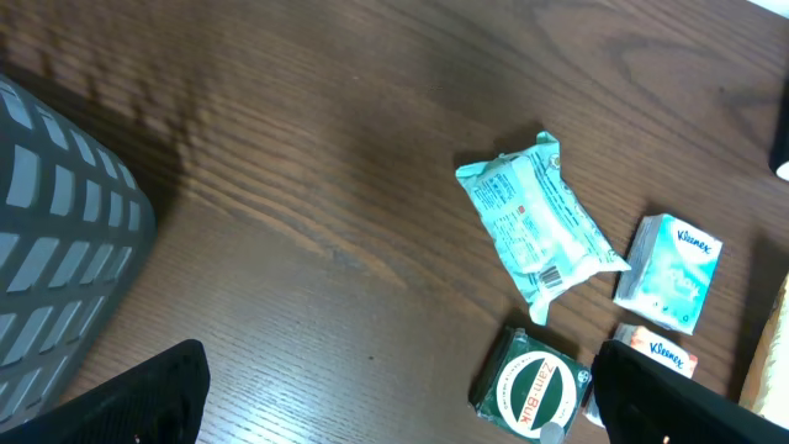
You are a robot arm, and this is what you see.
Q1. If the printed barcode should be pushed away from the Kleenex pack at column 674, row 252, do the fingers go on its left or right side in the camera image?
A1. Right

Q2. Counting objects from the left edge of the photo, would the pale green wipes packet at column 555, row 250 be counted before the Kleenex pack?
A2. Yes

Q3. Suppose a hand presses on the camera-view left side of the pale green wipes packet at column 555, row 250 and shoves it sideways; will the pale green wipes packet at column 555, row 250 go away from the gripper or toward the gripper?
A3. Away from the gripper

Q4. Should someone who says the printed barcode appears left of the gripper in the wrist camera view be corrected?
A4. Yes

